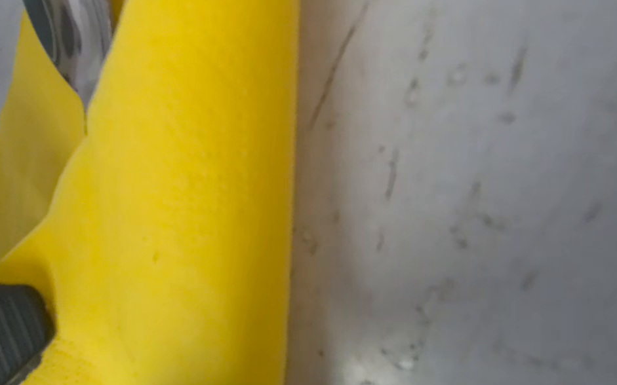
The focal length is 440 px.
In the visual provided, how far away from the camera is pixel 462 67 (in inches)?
2.75

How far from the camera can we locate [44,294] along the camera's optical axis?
0.11m

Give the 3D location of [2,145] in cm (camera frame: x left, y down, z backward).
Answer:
(11.1, -1.7, -14.1)

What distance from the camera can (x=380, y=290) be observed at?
8.0cm

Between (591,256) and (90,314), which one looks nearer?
(591,256)

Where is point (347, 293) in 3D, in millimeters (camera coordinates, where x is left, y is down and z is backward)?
(-6, 17, -83)

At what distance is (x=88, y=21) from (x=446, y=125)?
82 millimetres

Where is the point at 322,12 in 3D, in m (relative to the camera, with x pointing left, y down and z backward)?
(-0.001, -0.028, -0.078)

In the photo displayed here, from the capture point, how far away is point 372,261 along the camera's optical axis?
80 mm

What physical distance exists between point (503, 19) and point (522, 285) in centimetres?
3.4

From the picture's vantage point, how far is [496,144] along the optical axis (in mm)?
69

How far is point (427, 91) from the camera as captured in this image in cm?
7.2

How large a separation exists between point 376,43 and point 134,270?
58 mm

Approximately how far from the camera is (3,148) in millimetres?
141

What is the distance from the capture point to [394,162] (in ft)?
0.25

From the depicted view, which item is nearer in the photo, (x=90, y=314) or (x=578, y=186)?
(x=578, y=186)

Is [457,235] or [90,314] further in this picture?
[90,314]

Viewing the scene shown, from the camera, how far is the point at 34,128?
0.420 ft

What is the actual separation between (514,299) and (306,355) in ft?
0.12

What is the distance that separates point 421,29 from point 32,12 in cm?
9.9
